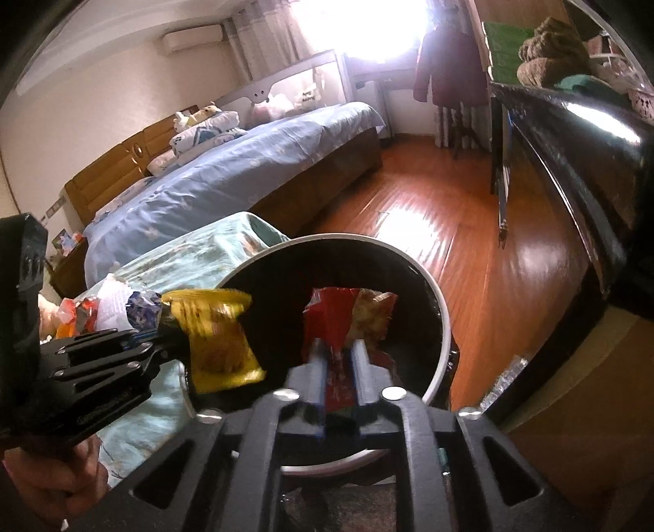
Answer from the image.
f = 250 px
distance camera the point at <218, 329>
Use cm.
15 cm.

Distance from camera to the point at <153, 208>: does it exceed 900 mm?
No.

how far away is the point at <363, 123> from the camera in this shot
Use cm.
135 cm.

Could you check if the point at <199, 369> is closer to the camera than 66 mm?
No.

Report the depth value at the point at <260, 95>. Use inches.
70 in.

